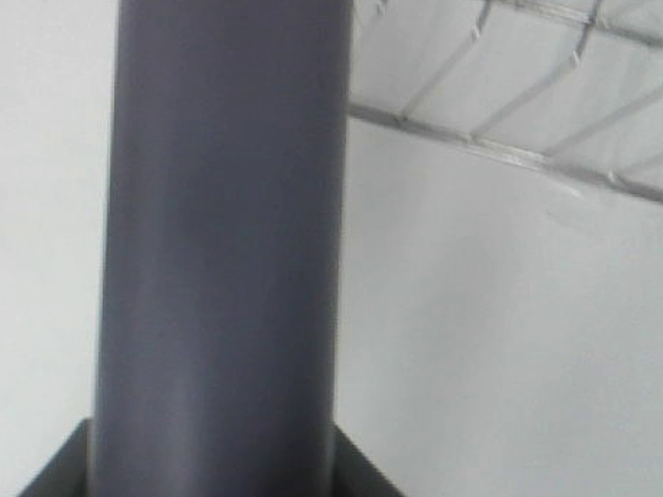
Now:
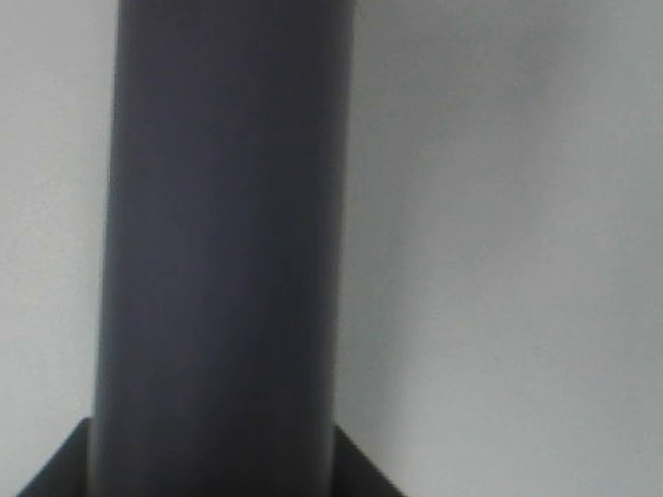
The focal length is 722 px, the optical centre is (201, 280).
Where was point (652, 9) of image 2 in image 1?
[507, 424]
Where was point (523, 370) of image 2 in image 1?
out of view
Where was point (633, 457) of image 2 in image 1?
out of view
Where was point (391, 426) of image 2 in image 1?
out of view
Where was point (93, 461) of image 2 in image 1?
on the gripper
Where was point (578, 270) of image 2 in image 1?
out of view
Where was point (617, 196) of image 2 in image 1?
out of view
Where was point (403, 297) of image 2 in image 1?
out of view
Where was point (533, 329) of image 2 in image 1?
out of view
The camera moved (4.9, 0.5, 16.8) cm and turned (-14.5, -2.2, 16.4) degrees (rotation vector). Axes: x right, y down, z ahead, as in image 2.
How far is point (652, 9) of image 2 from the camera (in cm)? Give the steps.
Match in image 1: (507, 424)
Lens distortion: small
With the camera's turn undone = (507, 424) rotated by (14.5, 2.2, -16.4) degrees = (542, 145)
Shift in y = 145 - 9 = 136 px
Pixels from centre = 145 - 280 = -135 px
Depth = (focal length * move down - pixels from centre * move ahead) / shift = (722 * 0.5 - (-135) * 16.8) / 136 = (361 - (-2268)) / 136 = 2629 / 136 = 19.3 cm
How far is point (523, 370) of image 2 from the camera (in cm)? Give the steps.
Match in image 1: out of view, so can't triangulate
Depth by eye: about 21.8 cm
